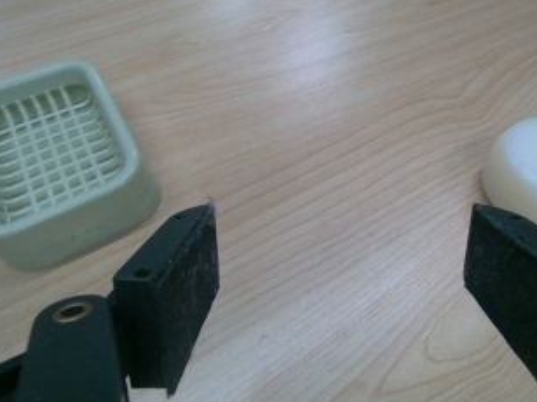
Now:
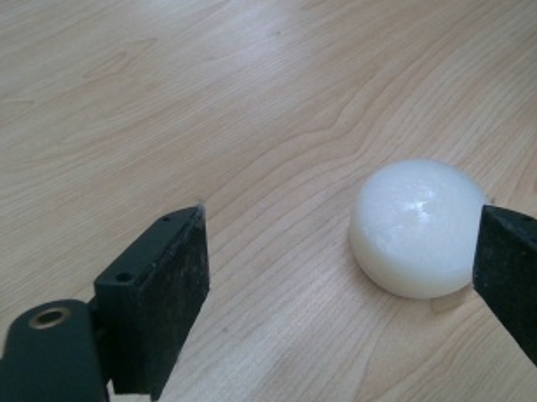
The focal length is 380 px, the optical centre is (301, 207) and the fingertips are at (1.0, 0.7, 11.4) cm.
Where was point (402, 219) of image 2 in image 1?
out of view
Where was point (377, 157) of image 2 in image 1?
[500, 124]
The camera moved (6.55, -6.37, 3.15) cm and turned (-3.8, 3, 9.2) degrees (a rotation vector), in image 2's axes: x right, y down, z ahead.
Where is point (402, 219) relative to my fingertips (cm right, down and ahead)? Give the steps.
Same point in image 1: out of view, so can't triangulate
Estimated depth ≈ 16.8 cm
Right of the camera = (x - centre x) × depth / focal length = (402 - 301) × 16.8 / 380 = 4.5 cm
Down from the camera = (y - centre y) × depth / focal length = (219 - 207) × 16.8 / 380 = 0.5 cm
From the fingertips = (right, down, depth) - fingertips = (4.5, 0.5, 16.8) - (1.0, 0.7, 11.4) = (3.5, -0.2, 5.4) cm
Is that point where the fingertips would close? no
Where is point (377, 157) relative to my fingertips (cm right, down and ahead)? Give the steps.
Same point in image 1: (500, 124)
Lens distortion: small
Corrected for the turn = (500, 124) rotated by (3.8, -3, -9.2) degrees = (461, 70)
Shift in y = 70 - 157 = -87 px
Pixels from centre = 70 - 207 = -137 px
Depth = (focal length × move down - pixels from centre × move ahead) / shift = (380 × (-6.37) - (-137) × 3.15) / (-87) = (-2420.6 - (-431.55)) / (-87) = -1989.05 / (-87) = 22.9 cm
Right of the camera = (x - centre x) × depth / focal length = (377 - 301) × 22.9 / 380 = 4.6 cm
Down from the camera = (y - centre y) × depth / focal length = (157 - 207) × 22.9 / 380 = -3.0 cm
From the fingertips = (right, down, depth) - fingertips = (4.6, -3.0, 22.9) - (1.0, 0.7, 11.4) = (3.6, -3.7, 11.5) cm
Is that point where the fingertips would close? no
